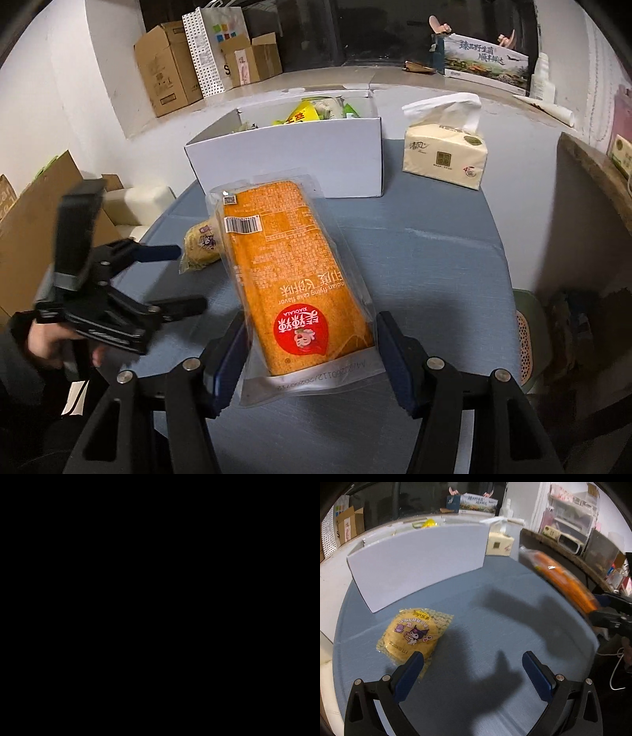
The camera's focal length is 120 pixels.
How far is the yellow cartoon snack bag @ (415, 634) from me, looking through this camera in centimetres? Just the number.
13.4
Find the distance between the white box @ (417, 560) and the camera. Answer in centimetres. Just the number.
16.8
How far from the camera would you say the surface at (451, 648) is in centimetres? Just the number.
15.0
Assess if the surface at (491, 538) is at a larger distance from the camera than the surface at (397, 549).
yes
